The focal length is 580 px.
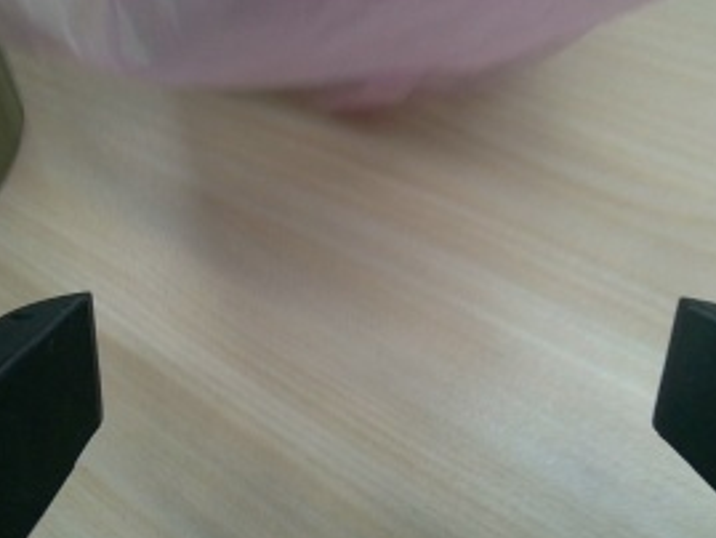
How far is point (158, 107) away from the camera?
0.668 feet

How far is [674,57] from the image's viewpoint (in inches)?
9.29

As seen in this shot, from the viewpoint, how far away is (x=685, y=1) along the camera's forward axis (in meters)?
0.260

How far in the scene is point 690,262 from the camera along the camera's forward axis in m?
0.179

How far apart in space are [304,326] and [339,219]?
0.127ft

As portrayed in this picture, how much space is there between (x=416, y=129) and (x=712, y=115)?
108 mm

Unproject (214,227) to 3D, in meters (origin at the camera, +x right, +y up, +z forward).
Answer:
(-0.044, 0.013, 0.175)

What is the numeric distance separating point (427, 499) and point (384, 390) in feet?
0.093

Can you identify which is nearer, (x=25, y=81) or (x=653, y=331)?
(x=653, y=331)

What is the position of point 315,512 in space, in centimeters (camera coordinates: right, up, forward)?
(-1.0, -5.6, 13.2)

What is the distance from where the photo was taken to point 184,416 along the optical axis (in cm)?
14.1

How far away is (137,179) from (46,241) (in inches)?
1.34

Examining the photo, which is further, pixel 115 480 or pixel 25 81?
pixel 25 81

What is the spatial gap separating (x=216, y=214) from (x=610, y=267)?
0.119 m

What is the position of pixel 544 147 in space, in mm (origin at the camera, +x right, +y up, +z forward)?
(63, 42, 203)

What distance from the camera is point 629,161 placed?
20.1cm

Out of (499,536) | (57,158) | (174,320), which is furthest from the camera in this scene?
(57,158)

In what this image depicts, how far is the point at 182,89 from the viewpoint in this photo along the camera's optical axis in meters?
0.209

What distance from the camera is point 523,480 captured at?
0.138 meters

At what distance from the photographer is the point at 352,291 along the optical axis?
0.166 m

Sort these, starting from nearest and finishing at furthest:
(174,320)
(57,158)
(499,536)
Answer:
(499,536) < (174,320) < (57,158)

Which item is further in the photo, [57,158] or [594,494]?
[57,158]

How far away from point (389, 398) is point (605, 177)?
108 millimetres
